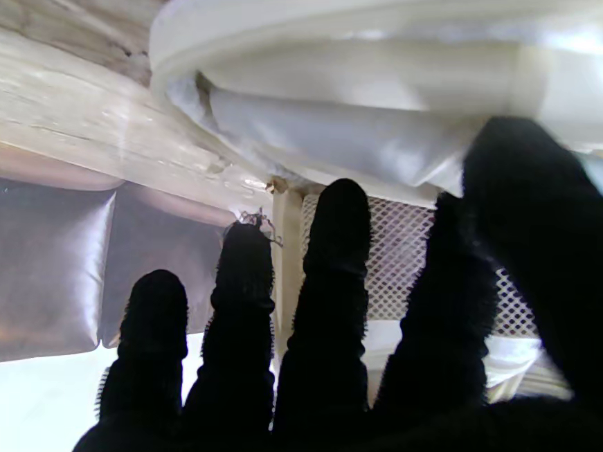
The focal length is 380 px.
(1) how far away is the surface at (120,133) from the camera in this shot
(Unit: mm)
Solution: Maybe 230 mm.
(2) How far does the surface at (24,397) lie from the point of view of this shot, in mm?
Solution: It's 395 mm away.
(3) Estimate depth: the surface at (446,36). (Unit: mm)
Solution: It's 78 mm away.
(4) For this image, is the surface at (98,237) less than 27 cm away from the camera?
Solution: no
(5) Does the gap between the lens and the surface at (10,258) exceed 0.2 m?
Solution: yes
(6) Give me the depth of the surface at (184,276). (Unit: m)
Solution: I'd estimate 0.625 m.
